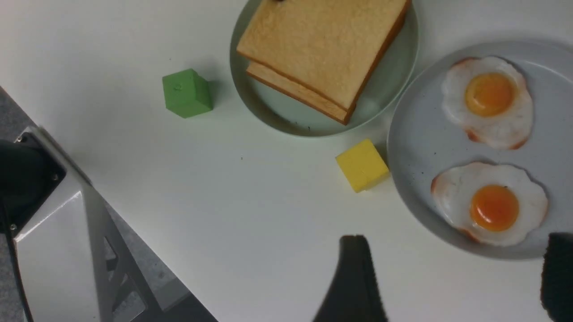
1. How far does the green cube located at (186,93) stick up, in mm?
36 millimetres
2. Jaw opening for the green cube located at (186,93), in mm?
46 millimetres
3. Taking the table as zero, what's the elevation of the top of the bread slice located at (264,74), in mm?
22 millimetres
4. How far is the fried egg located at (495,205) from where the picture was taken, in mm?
343 millimetres
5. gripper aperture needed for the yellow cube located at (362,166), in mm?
35 millimetres
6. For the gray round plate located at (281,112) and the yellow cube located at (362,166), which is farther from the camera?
The gray round plate
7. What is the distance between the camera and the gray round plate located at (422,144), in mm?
376 millimetres
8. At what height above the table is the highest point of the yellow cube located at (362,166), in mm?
35 millimetres
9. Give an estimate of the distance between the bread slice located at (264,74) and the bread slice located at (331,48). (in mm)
76 millimetres
